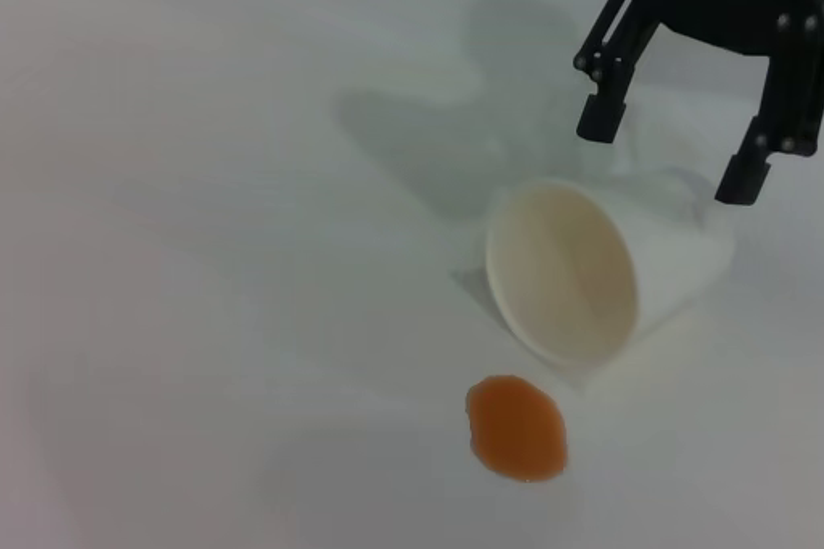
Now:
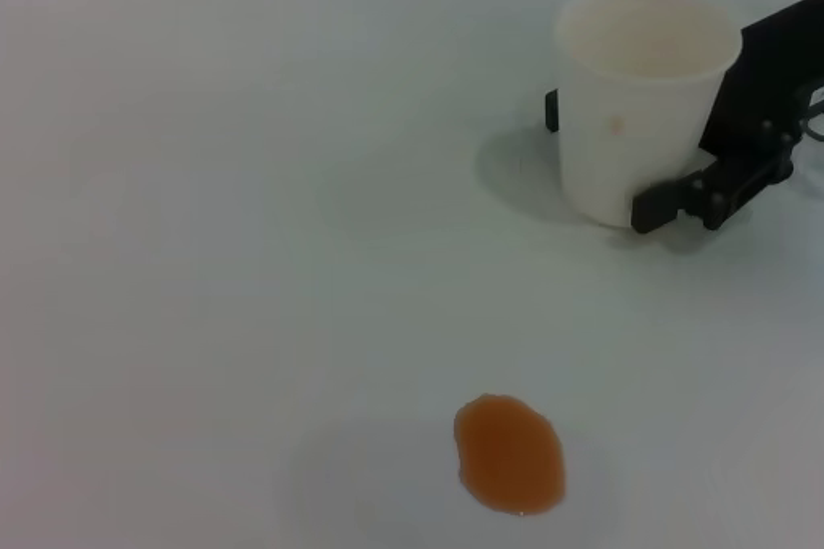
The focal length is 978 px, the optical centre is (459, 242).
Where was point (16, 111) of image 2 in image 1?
[52, 102]
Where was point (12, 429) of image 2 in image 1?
[62, 394]
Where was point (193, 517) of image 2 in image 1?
[230, 476]
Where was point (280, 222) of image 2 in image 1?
[302, 212]
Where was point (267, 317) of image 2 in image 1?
[292, 299]
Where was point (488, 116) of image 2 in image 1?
[494, 117]
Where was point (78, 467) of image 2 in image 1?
[123, 430]
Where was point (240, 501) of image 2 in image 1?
[272, 463]
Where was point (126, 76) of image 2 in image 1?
[153, 71]
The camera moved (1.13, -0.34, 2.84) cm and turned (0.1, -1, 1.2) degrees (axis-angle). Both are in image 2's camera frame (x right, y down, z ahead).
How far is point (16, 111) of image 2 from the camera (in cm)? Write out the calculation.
Same point in image 1: (52, 102)
Lens distortion: small
Without the rotation = (52, 102) rotated by (-0.1, 1, -1.2) degrees = (69, 113)
Shift in x = 69 - 16 = 53 px
Pixels from centre = 69 - 459 = -390 px
Depth = (focal length · move right - pixels from centre · move ahead) / shift = (978 · 1.13 - (-390) · 2.84) / 53 = (1105.14 - (-1107.6)) / 53 = 2212.74 / 53 = 41.7 cm
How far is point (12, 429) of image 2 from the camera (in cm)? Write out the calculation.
Same point in image 1: (62, 394)
Lens distortion: small
Without the rotation = (62, 394) rotated by (-0.1, 1, -1.2) degrees = (85, 403)
Shift in x = 85 - 12 = 73 px
Pixels from centre = 85 - 459 = -374 px
Depth = (focal length · move right - pixels from centre · move ahead) / shift = (978 · 1.13 - (-374) · 2.84) / 73 = (1105.14 - (-1062.16)) / 73 = 2167.3 / 73 = 29.7 cm
